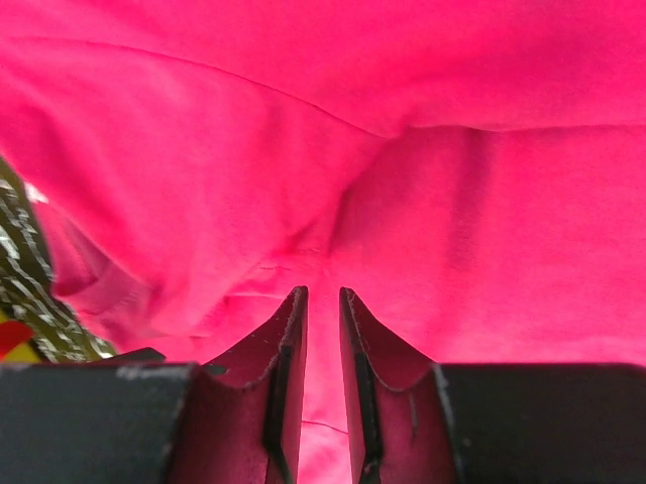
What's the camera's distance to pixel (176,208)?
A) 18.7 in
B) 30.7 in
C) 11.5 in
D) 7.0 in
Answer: D
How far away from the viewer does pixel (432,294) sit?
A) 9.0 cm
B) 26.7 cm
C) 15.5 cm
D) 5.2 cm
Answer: C
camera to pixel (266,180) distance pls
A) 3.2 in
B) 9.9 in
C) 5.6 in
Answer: C
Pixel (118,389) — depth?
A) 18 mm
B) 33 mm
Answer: B
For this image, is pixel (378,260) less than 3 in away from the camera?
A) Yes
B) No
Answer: B
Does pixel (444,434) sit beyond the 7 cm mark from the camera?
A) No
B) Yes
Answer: A
